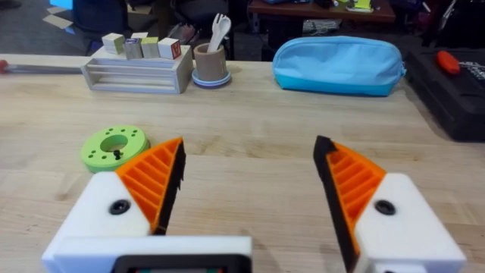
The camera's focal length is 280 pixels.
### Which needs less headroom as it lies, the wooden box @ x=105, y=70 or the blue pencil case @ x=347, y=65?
The wooden box

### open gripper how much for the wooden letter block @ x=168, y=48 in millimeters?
39 millimeters

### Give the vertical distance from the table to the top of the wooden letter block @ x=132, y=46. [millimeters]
82 millimeters

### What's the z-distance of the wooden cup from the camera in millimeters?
527 millimeters

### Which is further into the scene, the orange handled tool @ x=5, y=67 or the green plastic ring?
The orange handled tool

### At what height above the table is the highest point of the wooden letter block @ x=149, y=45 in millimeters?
80 millimeters

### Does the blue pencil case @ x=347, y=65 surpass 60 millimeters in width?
Yes

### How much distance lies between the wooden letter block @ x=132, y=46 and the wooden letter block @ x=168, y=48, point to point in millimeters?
69 millimeters

